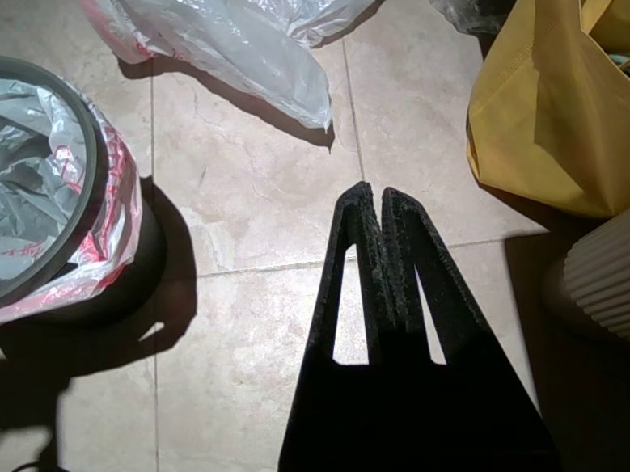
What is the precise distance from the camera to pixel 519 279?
2.289 ft

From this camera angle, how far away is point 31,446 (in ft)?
2.201

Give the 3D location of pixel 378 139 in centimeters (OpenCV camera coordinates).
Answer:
(9.2, -14.4, 76.6)

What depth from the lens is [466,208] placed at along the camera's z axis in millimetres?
730

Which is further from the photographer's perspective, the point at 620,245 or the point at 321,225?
the point at 321,225

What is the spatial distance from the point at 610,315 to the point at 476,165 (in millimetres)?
281

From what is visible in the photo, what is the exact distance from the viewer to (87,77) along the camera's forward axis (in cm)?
82.3

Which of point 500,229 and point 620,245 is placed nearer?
point 620,245

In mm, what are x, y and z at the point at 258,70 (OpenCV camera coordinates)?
(-74, -216, 674)

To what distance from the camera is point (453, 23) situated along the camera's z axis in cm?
80.9

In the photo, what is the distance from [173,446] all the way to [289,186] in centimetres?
37.3

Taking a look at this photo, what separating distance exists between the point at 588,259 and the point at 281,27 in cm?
52.1

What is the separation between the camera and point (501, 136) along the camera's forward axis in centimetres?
66.4

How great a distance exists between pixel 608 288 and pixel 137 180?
0.486 metres

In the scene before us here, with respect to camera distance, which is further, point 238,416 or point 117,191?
point 238,416

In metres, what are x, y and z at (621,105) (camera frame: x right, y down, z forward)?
(0.265, -0.114, 0.436)

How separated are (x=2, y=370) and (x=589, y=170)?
0.769 metres

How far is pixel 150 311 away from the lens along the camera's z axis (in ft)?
2.330

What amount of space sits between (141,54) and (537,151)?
563 millimetres

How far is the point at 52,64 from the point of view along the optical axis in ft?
2.738

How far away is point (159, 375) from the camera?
2.250 ft
